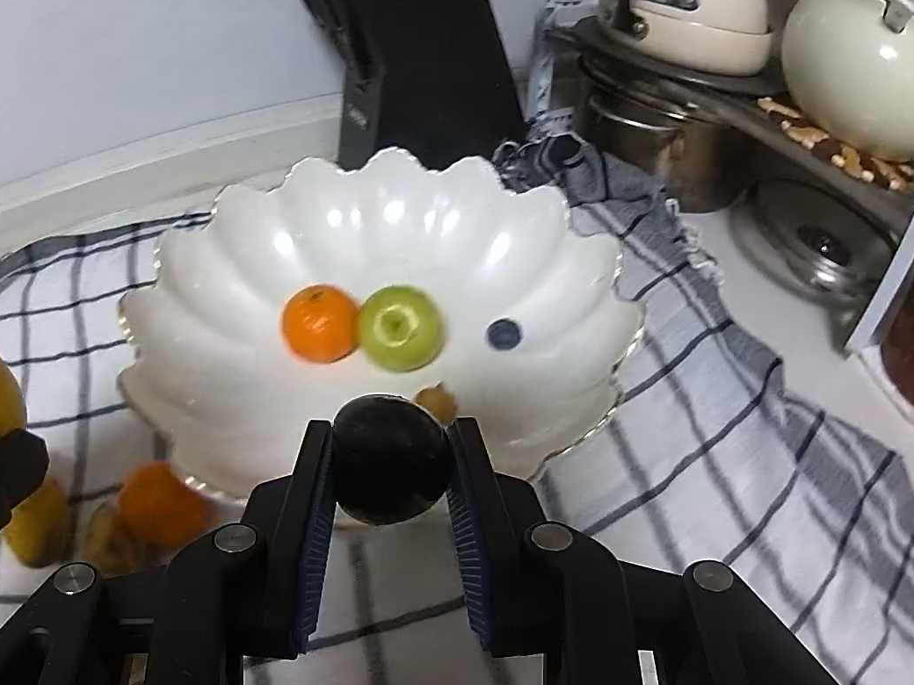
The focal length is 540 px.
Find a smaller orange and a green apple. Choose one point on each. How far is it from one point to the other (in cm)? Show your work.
Smaller orange: pixel (321, 317), depth ≈ 31.1 cm
Green apple: pixel (399, 320), depth ≈ 29.7 cm
Difference across the image ≈ 4.5 cm
Depth difference = 31.1 - 29.7 = 1.4 cm
Distance = √(difference across the image² + depth difference²) = √(4.5² + 1.4²) = 4.7 cm
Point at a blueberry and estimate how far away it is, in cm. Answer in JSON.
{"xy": [502, 333], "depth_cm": 32.7}
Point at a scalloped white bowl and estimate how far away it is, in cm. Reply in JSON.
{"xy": [213, 377], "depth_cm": 31.0}
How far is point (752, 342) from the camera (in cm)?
31.0
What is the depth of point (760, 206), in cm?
37.5
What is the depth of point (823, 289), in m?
0.37
